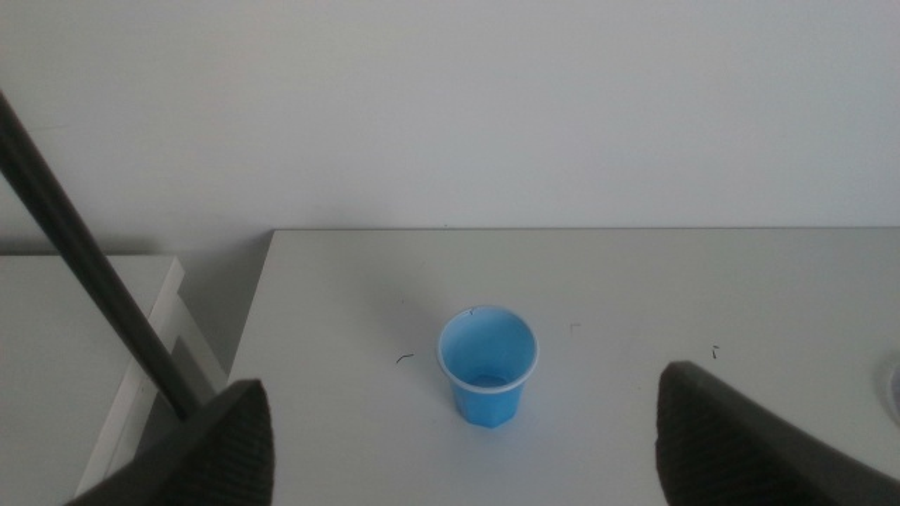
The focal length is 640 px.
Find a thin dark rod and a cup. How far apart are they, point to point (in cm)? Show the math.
Thin dark rod: pixel (79, 239), depth ≈ 35.2 cm
Cup: pixel (487, 366), depth ≈ 50.6 cm
Gap in the image plane ≈ 25.3 cm
Depth gap = 50.6 − 35.2 = 15.4 cm
Straight-line distance = √(gap in the image plane² + depth gap²) = √(25.3² + 15.4²) = 29.6 cm
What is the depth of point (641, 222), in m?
0.627
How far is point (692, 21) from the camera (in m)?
0.478
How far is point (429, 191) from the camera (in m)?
0.609
